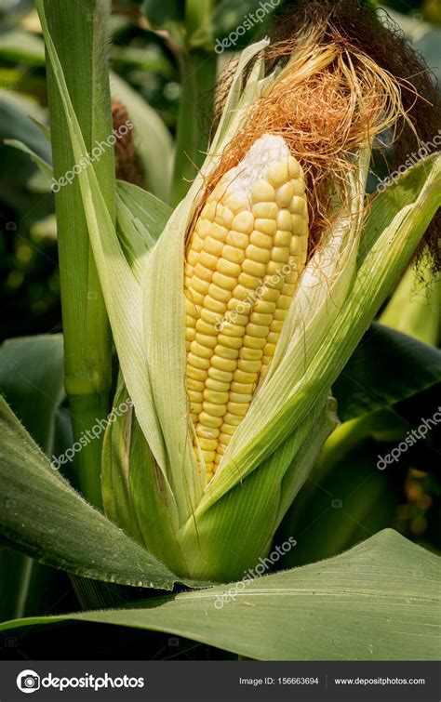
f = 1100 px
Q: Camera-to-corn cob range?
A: ~45.1 centimetres
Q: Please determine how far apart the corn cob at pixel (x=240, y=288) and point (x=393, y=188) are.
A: ~8.4 centimetres
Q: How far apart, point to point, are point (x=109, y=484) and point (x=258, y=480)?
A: ~6.9 centimetres
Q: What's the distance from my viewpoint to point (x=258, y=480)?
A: ~46.1 centimetres
